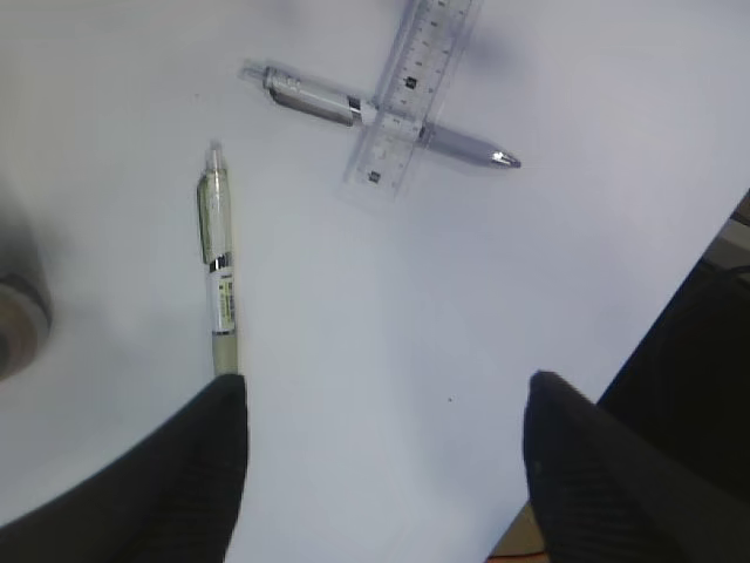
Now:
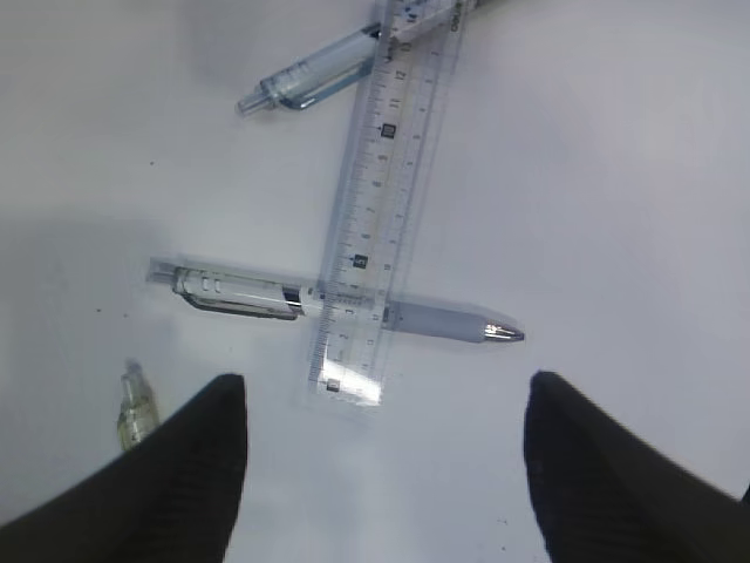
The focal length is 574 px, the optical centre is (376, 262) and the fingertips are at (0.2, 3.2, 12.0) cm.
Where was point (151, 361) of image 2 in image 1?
[232, 142]
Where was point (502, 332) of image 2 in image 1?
[505, 158]
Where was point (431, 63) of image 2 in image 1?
out of view
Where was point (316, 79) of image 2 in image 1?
out of view
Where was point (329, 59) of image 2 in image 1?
out of view
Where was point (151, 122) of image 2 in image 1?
out of view
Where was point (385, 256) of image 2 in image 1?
[430, 82]
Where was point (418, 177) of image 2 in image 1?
[465, 24]
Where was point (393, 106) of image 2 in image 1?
out of view
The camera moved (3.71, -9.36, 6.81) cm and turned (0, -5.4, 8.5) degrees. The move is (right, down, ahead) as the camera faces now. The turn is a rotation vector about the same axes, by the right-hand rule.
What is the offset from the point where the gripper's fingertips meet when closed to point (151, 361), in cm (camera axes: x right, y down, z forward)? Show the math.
Same point in image 1: (232, 142)
Lens distortion: small
Corrected for the turn = (232, 142) rotated by (0, 5.4, -8.5) degrees = (272, 163)
Disparity in y = 163 - 361 = -198 px
Pixels from centre = 163 - 262 = -99 px
Depth = (focal length · move down - pixels from centre · move ahead) / disparity = (574 · (-9.36) - (-99) · 6.81) / (-198) = (-5372.64 - (-674.19)) / (-198) = -4698.45 / (-198) = 23.7 cm
Right of the camera = (x - centre x) · depth / focal length = (151 - 376) · 23.7 / 574 = -9.3 cm
Down from the camera = (y - centre y) · depth / focal length = (361 - 262) · 23.7 / 574 = 4.1 cm
Offset = (right, down, depth) - fingertips = (-9.3, 4.1, 23.7) - (0.2, 3.2, 12.0) = (-9.5, 0.9, 11.7) cm
Between the fingers? no
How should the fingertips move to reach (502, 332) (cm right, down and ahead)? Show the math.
Same point in image 1: (505, 158)
Lens distortion: small
Corrected for the turn = (505, 158) rotated by (0, 5.4, -8.5) degrees = (546, 133)
Disparity in y = 133 - 332 = -199 px
Pixels from centre = 133 - 262 = -129 px
Depth = (focal length · move down - pixels from centre · move ahead) / disparity = (574 · (-9.36) - (-129) · 6.81) / (-199) = (-5372.64 - (-878.49)) / (-199) = -4494.15 / (-199) = 22.6 cm
Right of the camera = (x - centre x) · depth / focal length = (502 - 376) · 22.6 / 574 = 5.0 cm
Down from the camera = (y - centre y) · depth / focal length = (332 - 262) · 22.6 / 574 = 2.8 cm
Offset = (right, down, depth) - fingertips = (5.0, 2.8, 22.6) - (0.2, 3.2, 12.0) = (4.8, -0.4, 10.6) cm
Between the fingers? no
